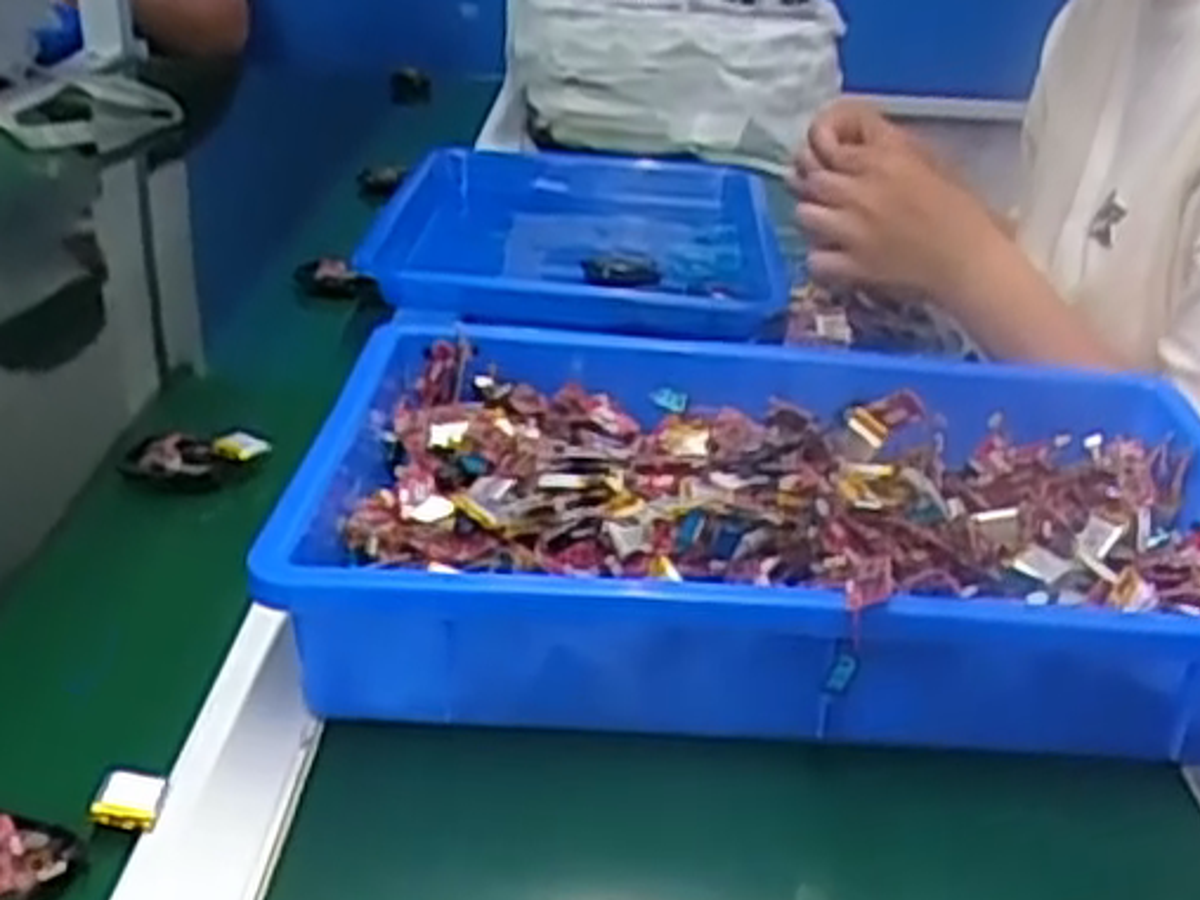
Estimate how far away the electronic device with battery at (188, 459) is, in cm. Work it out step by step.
Opposite edges: (124, 458), (270, 454)
Real span ≈ 6.6 cm
Span in the image = √((270 − 124)² + (458 − 454)²) = 146 px
Focal length ≈ 1440 px
Distance from the camera = focal length × real span / span in the image = 1440 × 6.6 / 146 = 65.1 cm
